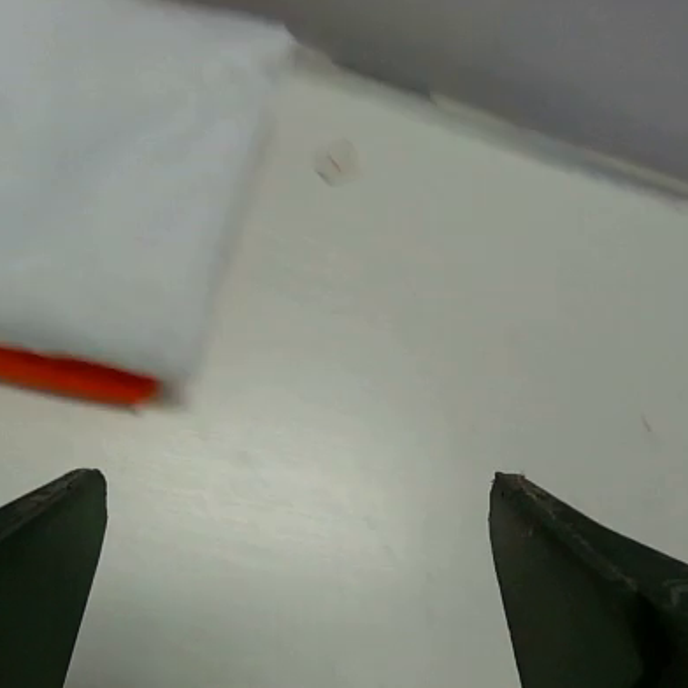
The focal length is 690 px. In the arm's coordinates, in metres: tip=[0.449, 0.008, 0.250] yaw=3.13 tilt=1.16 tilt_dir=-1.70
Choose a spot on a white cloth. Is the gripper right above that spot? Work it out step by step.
White cloth: at (28, 153)
Where the gripper would land: (198, 551)
Gap right in the image ≈ -0.101 m
Gap up in the image ≈ 0.199 m
Image right, in the arm's axes = (cos(yaw), sin(yaw)) = (cos(3.13), sin(3.13)) = (-1.000, 0.012)
Image up, in the arm's axes = (-sin(yaw), cos(yaw)) = (-0.012, -1.000)
Move = gap right × image right + gap up × image up = -0.101 × (-1.000, 0.012) + 0.199 × (-0.012, -1.000) = (0.099, -0.200) m
New position = tip + move = (0.449, 0.008) + (0.099, -0.200) = (0.548, -0.192) m
Distance to move = √(0.099² + (-0.200)²) = 0.223 m
Lined up (within 0.02 m)? 0.223 ≥ 0.02, so no
